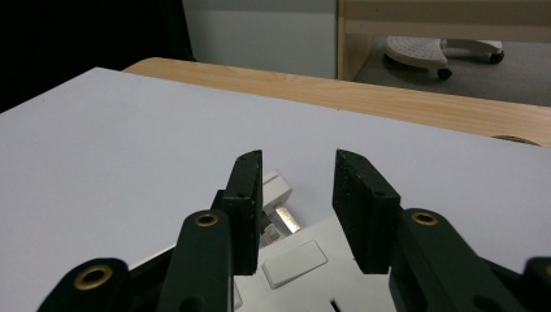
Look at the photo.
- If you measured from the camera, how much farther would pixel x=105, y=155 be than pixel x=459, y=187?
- 79 mm
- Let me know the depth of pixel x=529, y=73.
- 1424 mm
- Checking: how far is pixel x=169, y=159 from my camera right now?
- 250 mm
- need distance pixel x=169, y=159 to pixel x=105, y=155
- 69 mm
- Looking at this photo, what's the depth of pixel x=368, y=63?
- 1743 mm
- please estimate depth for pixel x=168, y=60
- 494 mm
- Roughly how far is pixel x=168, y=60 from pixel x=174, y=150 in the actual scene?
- 301 mm
